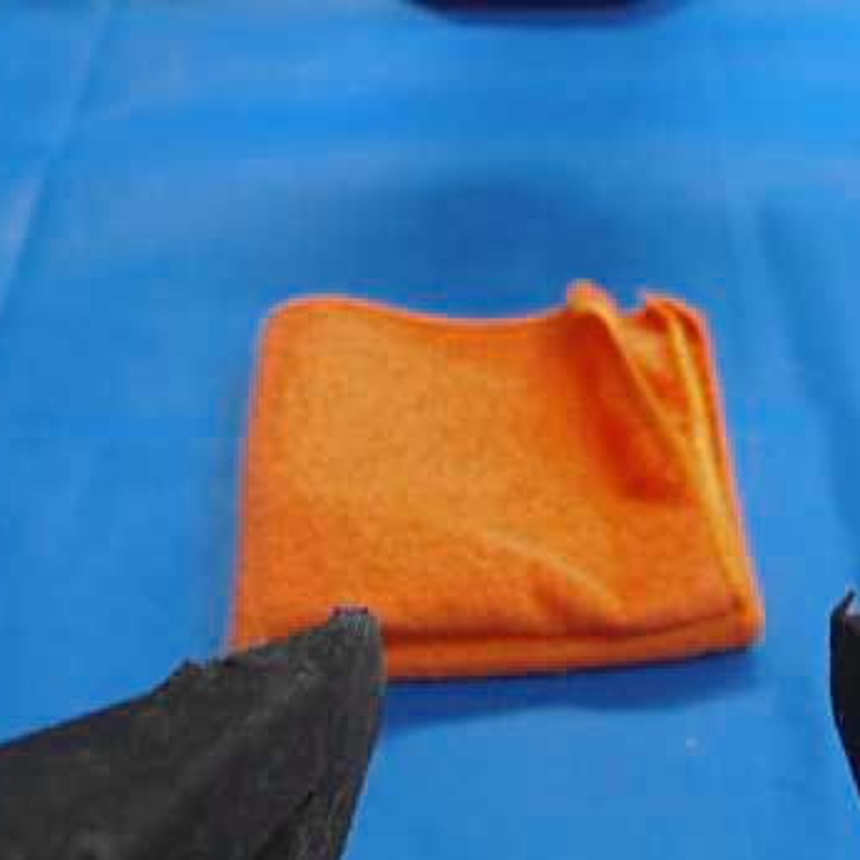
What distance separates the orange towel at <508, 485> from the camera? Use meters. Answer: About 0.469 meters
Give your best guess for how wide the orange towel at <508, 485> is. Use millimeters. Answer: About 142 millimeters
